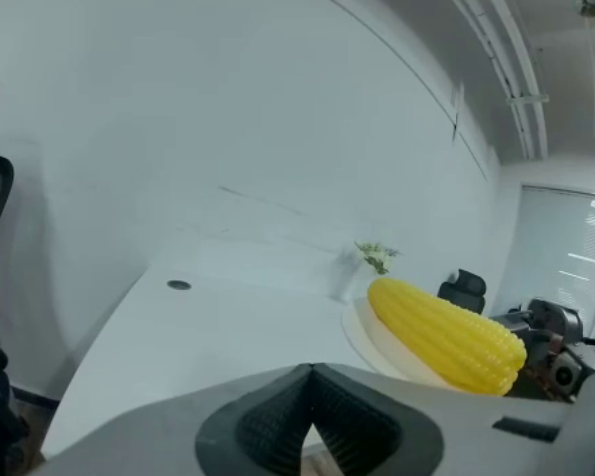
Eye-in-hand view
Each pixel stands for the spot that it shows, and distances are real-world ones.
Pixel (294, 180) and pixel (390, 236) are 63.5 centimeters apart.
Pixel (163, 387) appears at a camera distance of 20.1 centimeters.
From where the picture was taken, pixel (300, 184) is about 81.0 centimeters away.
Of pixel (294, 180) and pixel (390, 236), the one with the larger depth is pixel (390, 236).
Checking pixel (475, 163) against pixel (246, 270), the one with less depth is pixel (246, 270).
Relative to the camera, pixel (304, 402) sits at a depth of 8.3 centimeters.
